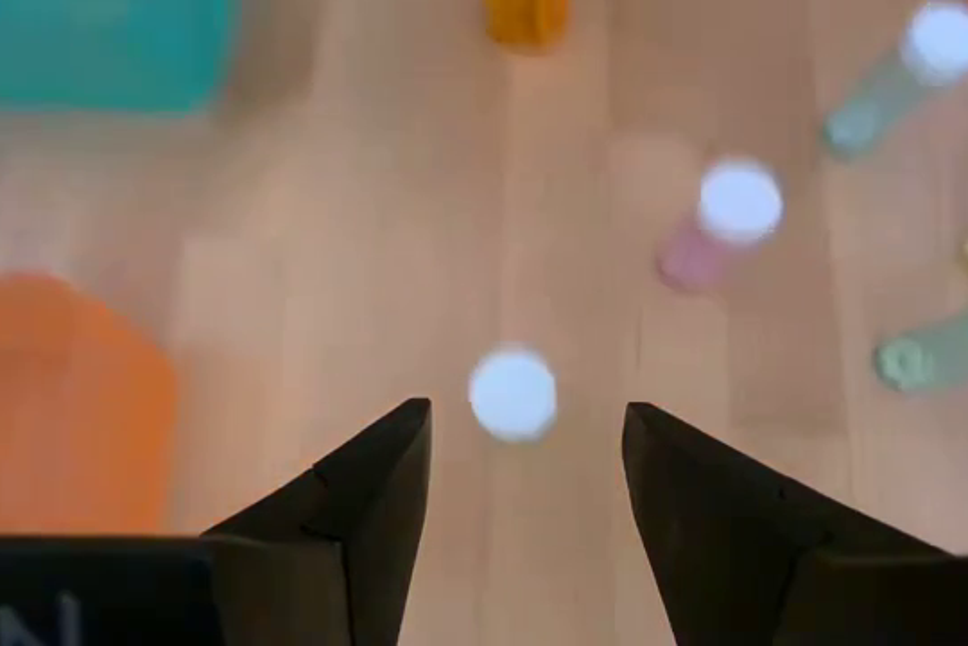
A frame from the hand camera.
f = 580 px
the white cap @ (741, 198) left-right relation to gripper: right
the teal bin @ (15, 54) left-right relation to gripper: left
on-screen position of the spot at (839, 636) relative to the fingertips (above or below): below
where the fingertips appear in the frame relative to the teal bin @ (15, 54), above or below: below
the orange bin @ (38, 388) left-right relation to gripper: left
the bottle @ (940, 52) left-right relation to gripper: right
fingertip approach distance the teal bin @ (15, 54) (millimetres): 150
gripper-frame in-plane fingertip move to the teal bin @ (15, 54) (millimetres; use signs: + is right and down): [-191, -79]
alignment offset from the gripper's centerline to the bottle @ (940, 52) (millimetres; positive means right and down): [151, -77]
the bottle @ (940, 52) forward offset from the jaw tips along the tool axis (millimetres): 125
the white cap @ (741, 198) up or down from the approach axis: up
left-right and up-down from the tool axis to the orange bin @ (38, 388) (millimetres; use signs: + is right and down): [-186, 45]
